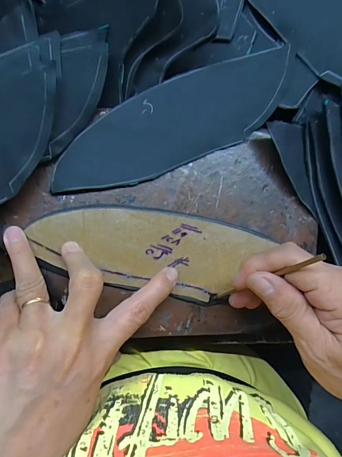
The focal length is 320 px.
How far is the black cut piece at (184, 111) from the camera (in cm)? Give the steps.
Endpoints: (53, 171), (285, 76)
Physical size ≈ 20.2 cm
Size in pixels = sqrt((285 - 53)^2 + (171 - 76)^2) = 251 px
Distance from the camera = focal length * physical size / size in pixels = 320 * 20.2 / 251 = 25.8 cm
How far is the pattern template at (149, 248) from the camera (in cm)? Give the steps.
Endpoints: (27, 227), (239, 267)
Physical size ≈ 16.8 cm
Size in pixels = sqrt((239 - 27)^2 + (267 - 227)^2) = 216 px
Distance from the camera = focal length * physical size / size in pixels = 320 * 16.8 / 216 = 24.9 cm
